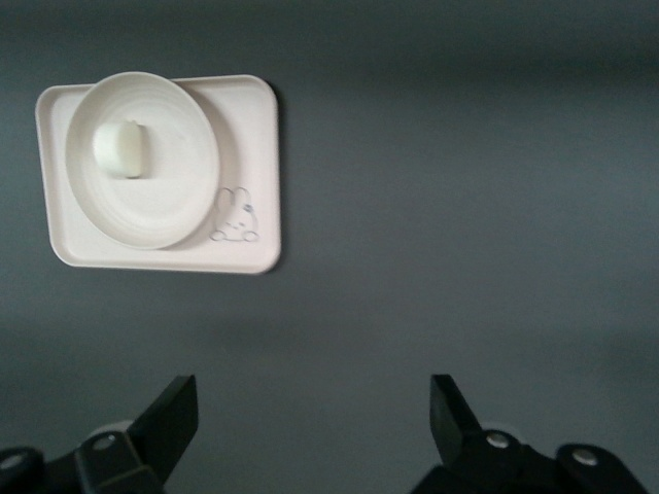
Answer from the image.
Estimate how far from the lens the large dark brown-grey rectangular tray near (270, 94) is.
Not in frame.
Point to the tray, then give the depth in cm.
(252, 134), 44.8 cm
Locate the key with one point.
Can't see any key.
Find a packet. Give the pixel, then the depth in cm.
Not in frame.
